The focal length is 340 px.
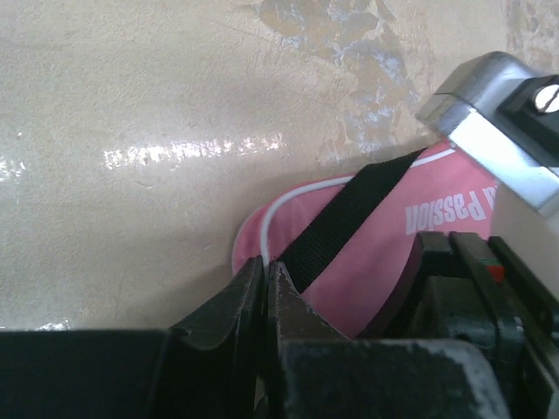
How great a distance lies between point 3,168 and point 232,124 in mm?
93

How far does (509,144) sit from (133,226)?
0.140m

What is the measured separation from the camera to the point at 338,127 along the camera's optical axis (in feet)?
0.640

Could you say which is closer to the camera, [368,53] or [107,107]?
[107,107]

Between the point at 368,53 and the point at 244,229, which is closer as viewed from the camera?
the point at 244,229

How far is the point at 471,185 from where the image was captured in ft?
0.625

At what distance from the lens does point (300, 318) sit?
8.2cm

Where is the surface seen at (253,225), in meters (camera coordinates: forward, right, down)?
(0.152, -0.014, 0.006)

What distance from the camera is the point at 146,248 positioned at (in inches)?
5.82

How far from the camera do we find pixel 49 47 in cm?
13.2

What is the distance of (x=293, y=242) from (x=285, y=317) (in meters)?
0.074

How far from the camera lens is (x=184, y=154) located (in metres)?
0.156

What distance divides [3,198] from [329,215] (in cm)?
13.1

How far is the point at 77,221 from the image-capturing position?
0.446 feet

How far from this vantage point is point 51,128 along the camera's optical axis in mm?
132

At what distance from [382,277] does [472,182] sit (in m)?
0.078

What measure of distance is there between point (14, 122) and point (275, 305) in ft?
0.396

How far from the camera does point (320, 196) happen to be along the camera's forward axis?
16.5 centimetres

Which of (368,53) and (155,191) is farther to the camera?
(368,53)

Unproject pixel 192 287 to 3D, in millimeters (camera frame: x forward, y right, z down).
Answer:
(157, -43, 35)

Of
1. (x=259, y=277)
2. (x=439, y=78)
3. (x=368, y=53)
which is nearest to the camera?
(x=259, y=277)

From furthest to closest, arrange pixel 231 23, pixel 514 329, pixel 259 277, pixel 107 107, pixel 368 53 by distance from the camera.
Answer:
pixel 368 53, pixel 231 23, pixel 107 107, pixel 259 277, pixel 514 329

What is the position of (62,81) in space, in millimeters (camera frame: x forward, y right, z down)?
(134, -89, -52)
